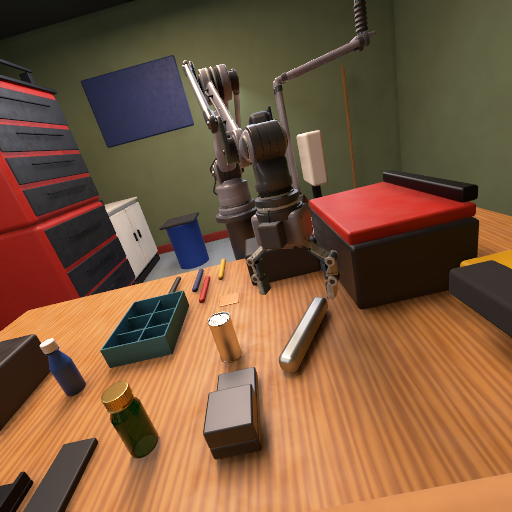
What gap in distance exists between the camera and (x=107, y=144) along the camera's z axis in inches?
134.99

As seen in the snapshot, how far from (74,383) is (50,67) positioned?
400.9 centimetres

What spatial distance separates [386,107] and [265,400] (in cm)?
393.1

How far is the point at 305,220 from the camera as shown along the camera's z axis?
0.398 metres

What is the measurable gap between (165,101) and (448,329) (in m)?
3.675

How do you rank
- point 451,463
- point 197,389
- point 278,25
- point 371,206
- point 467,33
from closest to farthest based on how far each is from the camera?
point 451,463 < point 197,389 < point 371,206 < point 467,33 < point 278,25

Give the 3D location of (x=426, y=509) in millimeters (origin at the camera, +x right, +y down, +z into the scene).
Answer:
(39, 58, 65)

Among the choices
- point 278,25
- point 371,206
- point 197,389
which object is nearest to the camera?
point 197,389

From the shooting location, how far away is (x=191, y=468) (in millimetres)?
340

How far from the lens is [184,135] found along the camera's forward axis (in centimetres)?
344.4

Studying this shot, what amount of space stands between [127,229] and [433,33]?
11.375 feet

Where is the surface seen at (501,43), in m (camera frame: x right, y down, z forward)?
(1.712, -1.482, 1.983)

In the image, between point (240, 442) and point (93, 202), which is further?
point (93, 202)

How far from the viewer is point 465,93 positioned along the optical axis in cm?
239.1

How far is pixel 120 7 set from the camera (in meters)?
2.973

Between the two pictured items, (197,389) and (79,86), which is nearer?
(197,389)

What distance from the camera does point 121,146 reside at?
3461mm

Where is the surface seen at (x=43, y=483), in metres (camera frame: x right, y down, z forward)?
(-0.265, 0.284, 0.355)

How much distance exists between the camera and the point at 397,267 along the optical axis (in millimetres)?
501

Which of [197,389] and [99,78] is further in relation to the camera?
[99,78]

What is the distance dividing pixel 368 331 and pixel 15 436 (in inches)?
23.47

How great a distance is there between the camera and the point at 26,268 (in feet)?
6.142

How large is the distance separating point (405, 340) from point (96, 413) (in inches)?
19.85
